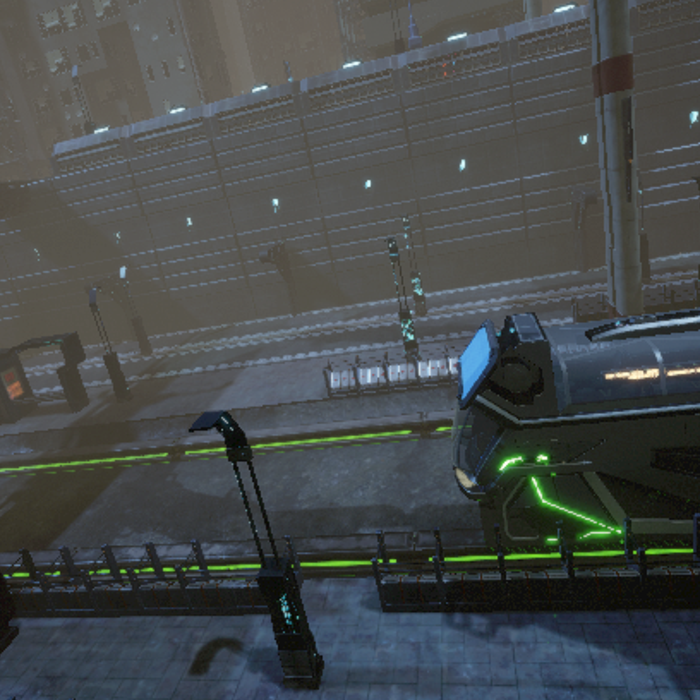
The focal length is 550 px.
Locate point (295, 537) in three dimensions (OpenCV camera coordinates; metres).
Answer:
(-1.46, 4.99, 14.73)

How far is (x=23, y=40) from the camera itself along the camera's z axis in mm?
47343

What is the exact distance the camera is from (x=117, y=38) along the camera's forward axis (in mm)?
48989

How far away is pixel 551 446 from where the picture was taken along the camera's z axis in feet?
35.9

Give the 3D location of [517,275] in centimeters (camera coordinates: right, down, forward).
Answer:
(1021, -461, 3382)

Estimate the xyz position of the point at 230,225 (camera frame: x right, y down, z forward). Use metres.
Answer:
(-7.87, -8.20, 35.64)

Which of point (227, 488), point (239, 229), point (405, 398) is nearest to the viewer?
point (227, 488)

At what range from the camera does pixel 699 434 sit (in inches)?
408

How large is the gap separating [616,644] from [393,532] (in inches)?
223

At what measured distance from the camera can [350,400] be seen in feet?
72.3

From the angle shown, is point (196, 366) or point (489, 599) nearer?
point (489, 599)

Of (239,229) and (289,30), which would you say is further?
(289,30)

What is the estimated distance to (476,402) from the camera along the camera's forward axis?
1095cm

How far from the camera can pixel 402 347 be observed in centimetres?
2625

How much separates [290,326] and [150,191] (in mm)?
13160

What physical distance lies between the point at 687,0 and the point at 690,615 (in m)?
30.8

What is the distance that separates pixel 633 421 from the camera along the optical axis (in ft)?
34.6

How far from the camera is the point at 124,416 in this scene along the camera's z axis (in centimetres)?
2493

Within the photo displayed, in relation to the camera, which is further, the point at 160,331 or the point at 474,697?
the point at 160,331

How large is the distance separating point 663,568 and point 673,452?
6.99 feet

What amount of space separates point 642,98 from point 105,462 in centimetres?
3217

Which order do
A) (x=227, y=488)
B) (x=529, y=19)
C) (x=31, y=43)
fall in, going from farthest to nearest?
(x=31, y=43) > (x=529, y=19) > (x=227, y=488)

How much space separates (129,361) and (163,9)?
31070 millimetres
